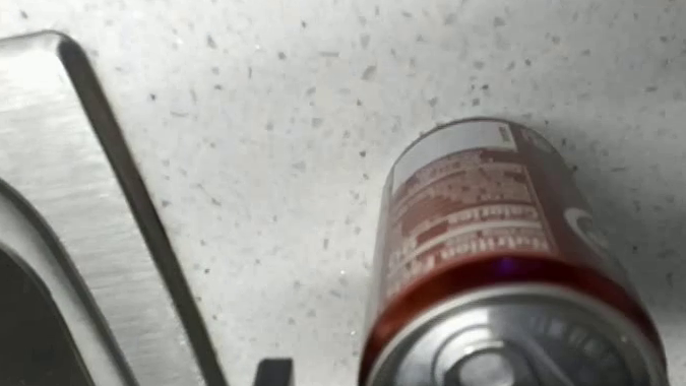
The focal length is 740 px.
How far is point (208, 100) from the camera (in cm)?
21.4
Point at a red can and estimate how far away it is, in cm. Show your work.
Pixel: (513, 383)
Opposite edges: (364, 348), (634, 293)
Size in pixels = √((634 − 364)² + (348 − 293)²) = 276 px
Actual size ≈ 4.7 cm
Distance from the camera = focal length × actual size / size in pixels = 740 × 4.7 / 276 = 12.6 cm
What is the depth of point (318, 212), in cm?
22.8
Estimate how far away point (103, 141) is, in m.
0.219
